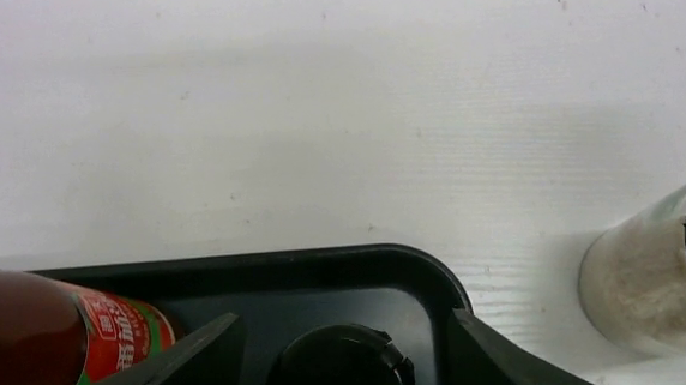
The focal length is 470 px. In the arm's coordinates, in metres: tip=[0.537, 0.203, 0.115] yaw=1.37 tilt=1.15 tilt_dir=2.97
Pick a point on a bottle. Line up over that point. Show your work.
Bottle: at (50, 336)
Spot straight below the gripper: (344, 323)
Gap right in the picture: about -0.088 m
Gap up in the picture: about -0.005 m
Picture right, in the arm's axes = (cos(yaw), sin(yaw)) = (cos(1.37), sin(1.37)) = (0.199, 0.980)
Picture up, in the arm's axes = (-sin(yaw), cos(yaw)) = (-0.980, 0.199)
Move = gap right * picture right + gap up * picture up = -0.088 * (0.199, 0.980) + (-0.005) * (-0.980, 0.199) = (-0.013, -0.087) m
New position = tip + move = (0.537, 0.203) + (-0.013, -0.087) = (0.524, 0.116) m
Distance to move = sqrt((-0.013)^2 + (-0.087)^2) = 0.088 m
Lined up already (within 0.02 m)? 0.088 >= 0.02, so no
